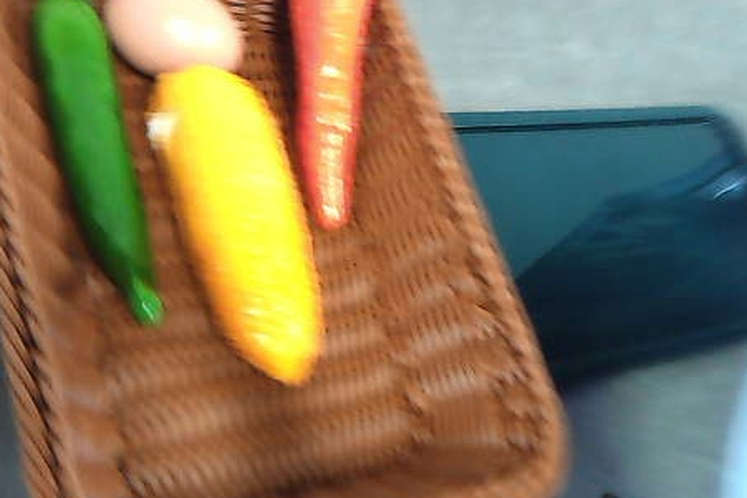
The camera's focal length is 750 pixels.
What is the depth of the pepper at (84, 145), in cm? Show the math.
Physical size ≈ 2.8 cm
Edge pixels: (57, 152), (126, 136)
Size in pixels = sqrt((126 - 57)^2 + (152 - 136)^2) = 71 px
Distance = focal length * physical size / size in pixels = 750 * 2.8 / 71 = 29.6 cm
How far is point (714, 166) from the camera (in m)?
0.512
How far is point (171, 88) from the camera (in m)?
0.309
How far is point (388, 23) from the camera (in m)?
0.360
